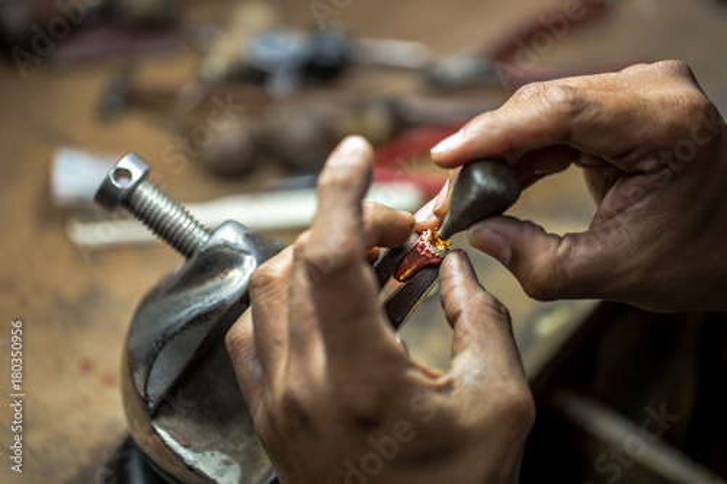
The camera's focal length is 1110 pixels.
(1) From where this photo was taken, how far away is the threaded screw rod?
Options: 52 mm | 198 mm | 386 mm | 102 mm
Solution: 386 mm
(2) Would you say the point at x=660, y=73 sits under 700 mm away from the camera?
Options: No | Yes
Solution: Yes
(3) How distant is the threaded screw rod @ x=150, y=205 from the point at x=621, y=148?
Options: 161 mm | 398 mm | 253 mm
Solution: 161 mm
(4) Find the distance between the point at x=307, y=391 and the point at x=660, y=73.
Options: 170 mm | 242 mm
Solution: 170 mm
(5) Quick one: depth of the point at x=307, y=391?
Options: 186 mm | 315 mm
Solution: 315 mm
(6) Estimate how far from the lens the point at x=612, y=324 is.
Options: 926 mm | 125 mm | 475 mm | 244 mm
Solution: 475 mm
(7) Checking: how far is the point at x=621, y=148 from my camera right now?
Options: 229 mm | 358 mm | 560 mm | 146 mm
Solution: 358 mm
